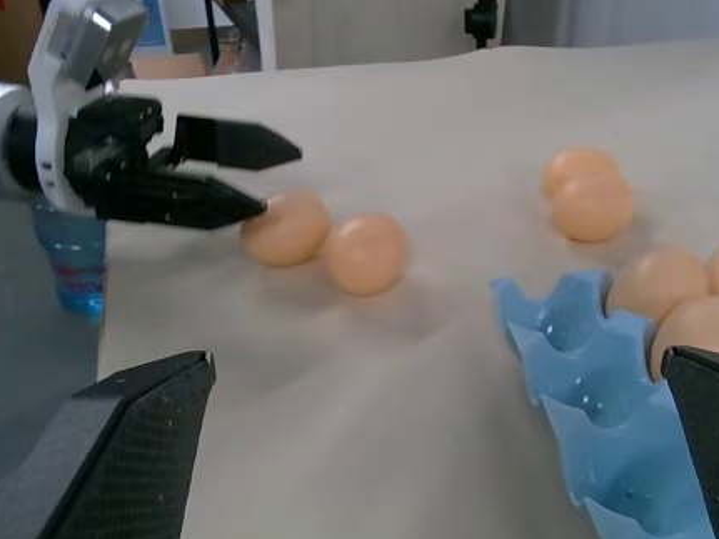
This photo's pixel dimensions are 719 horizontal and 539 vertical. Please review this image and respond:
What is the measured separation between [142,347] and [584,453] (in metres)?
0.210

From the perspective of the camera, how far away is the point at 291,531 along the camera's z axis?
0.754ft

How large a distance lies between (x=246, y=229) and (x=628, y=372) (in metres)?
0.208

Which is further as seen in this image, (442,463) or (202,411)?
(442,463)

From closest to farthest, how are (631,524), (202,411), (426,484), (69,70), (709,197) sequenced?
(202,411), (631,524), (426,484), (69,70), (709,197)

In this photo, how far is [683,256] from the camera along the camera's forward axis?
11.33 inches

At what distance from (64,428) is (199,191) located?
28.3 centimetres

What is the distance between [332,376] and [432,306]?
0.074 meters

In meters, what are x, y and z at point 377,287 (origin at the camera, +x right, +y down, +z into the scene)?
(0.009, 0.009, 0.345)

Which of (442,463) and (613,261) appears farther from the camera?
(613,261)

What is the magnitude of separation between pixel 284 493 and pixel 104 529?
188 mm

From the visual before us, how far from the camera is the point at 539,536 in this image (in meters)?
0.222

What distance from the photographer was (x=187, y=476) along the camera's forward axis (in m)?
0.089

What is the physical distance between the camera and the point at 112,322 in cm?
34.1

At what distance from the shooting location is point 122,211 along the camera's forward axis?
0.352 meters

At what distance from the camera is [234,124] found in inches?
16.45

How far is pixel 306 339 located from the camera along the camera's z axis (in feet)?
1.060

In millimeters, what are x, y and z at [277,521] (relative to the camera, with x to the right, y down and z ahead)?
(-30, 90, 233)

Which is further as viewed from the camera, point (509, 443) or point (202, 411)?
point (509, 443)

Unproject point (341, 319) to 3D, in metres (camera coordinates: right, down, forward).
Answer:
(-0.010, 0.025, 0.336)

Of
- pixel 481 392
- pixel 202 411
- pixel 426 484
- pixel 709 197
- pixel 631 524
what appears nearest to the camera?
pixel 202 411

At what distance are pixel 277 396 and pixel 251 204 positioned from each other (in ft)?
0.361

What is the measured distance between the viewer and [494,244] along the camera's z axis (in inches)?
15.55
